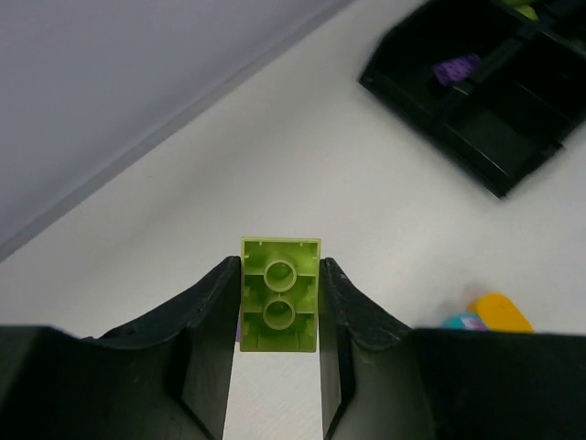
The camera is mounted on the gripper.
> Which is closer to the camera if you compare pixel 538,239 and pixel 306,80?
Pixel 538,239 is closest.
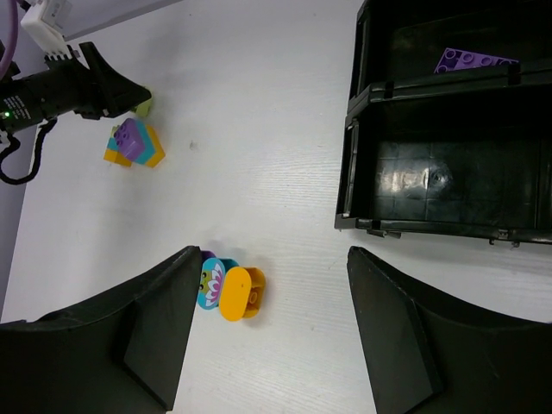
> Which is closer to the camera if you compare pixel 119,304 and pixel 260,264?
Pixel 119,304 is closest.
